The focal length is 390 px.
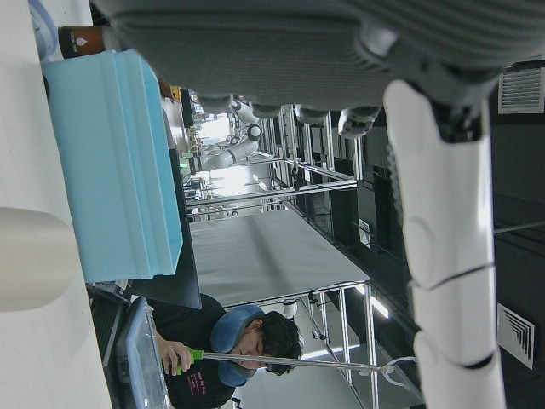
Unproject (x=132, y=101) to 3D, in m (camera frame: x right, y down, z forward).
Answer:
(-0.181, -0.129, 0.502)

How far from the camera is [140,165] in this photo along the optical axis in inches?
20.49

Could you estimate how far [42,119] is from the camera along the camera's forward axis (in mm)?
454

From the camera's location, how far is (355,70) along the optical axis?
88mm

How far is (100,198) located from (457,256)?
491 mm

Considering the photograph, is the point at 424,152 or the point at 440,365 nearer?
the point at 424,152

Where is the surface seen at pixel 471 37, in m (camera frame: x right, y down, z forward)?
(0.033, -0.028, 0.066)

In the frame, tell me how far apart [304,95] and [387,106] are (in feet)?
0.071

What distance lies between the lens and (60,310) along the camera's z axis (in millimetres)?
450

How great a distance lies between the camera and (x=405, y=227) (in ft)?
0.448

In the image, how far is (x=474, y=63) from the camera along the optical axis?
0.235 ft

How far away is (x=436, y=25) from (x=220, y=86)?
1.96 inches

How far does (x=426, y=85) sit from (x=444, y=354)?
136 mm

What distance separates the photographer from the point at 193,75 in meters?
0.091

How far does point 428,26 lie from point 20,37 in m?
0.486

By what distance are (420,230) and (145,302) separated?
81.1cm

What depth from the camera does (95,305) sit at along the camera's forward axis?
74.7 cm

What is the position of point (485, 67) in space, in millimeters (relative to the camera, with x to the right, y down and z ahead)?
(40, -25, 74)

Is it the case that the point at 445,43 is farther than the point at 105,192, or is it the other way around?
the point at 105,192

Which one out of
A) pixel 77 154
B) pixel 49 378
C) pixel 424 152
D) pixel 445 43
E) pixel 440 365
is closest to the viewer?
pixel 445 43

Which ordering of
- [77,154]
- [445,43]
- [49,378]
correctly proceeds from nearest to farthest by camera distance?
[445,43]
[49,378]
[77,154]

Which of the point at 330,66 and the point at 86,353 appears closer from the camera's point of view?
the point at 330,66

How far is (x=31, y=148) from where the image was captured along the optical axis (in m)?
0.420
